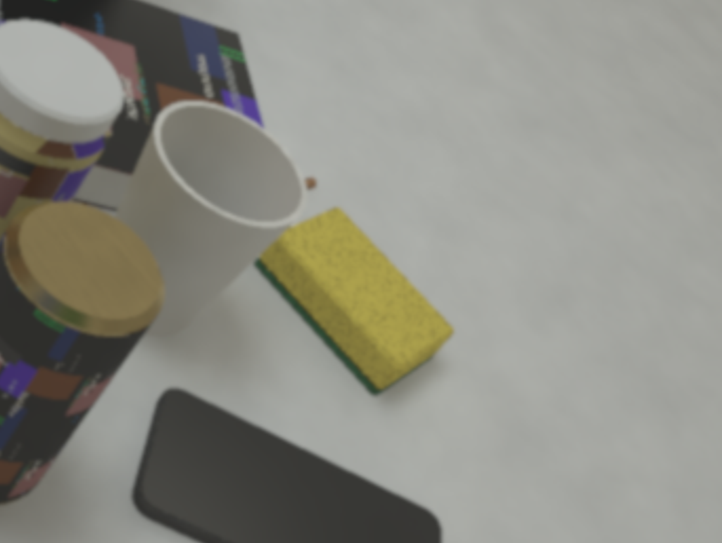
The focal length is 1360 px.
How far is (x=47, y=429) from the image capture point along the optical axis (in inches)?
21.11

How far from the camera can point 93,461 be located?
0.616m

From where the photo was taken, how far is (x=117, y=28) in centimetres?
80.3

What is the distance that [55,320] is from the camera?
0.493m

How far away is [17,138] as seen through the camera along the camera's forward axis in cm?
54.3

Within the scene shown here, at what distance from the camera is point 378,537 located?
0.671 meters

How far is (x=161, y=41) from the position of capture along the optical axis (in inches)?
32.30

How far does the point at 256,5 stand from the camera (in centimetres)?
97.4

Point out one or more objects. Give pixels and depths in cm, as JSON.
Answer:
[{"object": "cup", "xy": [195, 229], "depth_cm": 62.9}, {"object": "can", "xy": [30, 351], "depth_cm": 50.4}]
